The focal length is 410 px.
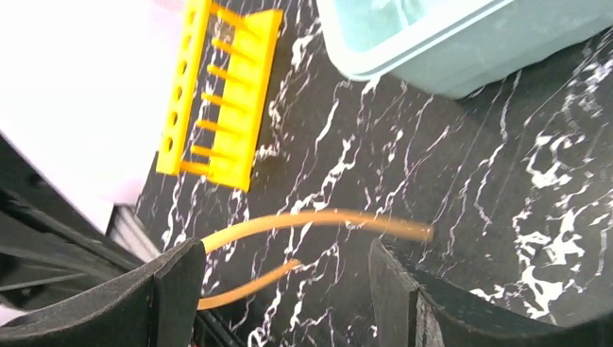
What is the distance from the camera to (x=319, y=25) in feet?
1.62

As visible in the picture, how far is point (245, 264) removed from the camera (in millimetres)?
515

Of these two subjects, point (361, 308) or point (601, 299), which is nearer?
point (601, 299)

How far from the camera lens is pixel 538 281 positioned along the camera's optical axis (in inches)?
11.71

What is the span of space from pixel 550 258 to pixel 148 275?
0.29 metres

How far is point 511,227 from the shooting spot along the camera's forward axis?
0.32 metres

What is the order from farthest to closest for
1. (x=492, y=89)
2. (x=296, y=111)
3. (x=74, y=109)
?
(x=74, y=109) > (x=296, y=111) > (x=492, y=89)

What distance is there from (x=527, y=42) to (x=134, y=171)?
2.256 ft

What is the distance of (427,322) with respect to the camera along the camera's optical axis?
79 millimetres

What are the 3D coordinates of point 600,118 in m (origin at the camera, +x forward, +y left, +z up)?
(0.291, -0.209, 0.039)

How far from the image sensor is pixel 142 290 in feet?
0.30

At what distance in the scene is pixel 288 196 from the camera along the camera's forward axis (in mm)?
483

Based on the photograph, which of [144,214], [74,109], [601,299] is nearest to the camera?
[601,299]

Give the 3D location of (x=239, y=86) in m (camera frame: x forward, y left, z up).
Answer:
(0.552, 0.089, 0.115)

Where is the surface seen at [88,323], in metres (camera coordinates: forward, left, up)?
(0.070, 0.039, -0.027)

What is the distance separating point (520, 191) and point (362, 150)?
0.16 m

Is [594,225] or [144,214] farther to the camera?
[144,214]

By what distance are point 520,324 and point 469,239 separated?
0.944ft

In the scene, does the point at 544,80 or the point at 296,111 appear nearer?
the point at 544,80

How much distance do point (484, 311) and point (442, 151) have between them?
305 millimetres

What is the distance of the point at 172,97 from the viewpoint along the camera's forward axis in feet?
1.70

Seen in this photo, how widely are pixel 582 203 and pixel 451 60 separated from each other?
0.14 m

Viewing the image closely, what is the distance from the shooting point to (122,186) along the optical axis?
765 millimetres
